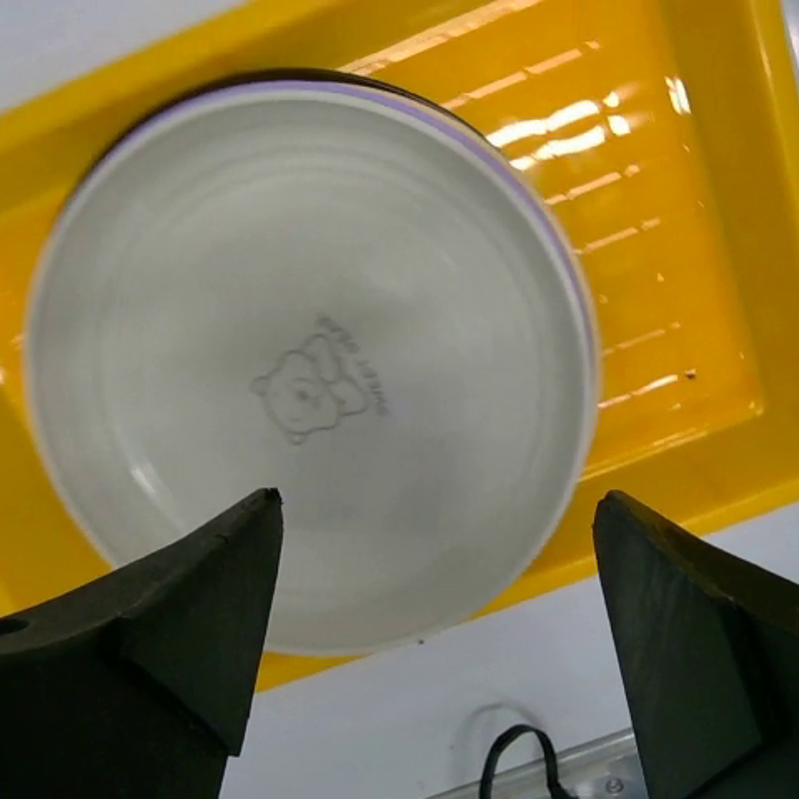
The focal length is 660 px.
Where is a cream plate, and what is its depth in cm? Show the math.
Pixel: (305, 350)
Opposite edges: (58, 220), (570, 495)
Apparent size = √((570 − 58)² + (495 − 220)²) = 581 px
Actual size ≈ 19.2 cm
Distance = focal length × actual size / apparent size = 660 × 19.2 / 581 = 21.8 cm
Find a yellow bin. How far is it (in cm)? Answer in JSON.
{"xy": [738, 250], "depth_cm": 28.7}
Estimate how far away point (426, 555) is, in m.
0.244
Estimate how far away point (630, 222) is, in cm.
29.5
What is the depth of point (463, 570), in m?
0.240
